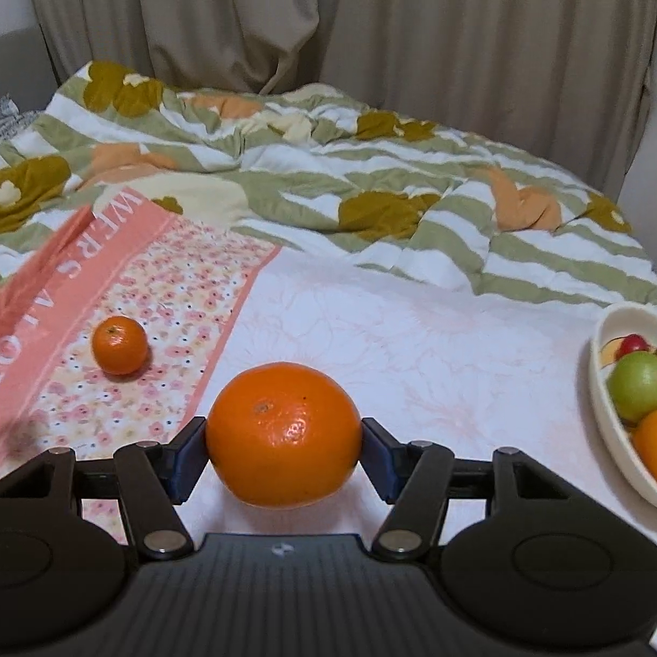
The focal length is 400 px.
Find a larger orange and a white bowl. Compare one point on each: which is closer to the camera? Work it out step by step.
Larger orange: at (282, 432), depth ≈ 11.5 cm
White bowl: at (622, 318), depth ≈ 25.0 cm
Depths: 11.5 < 25.0
Answer: larger orange
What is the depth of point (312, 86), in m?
1.088
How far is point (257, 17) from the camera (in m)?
0.914
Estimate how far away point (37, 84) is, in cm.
107.9
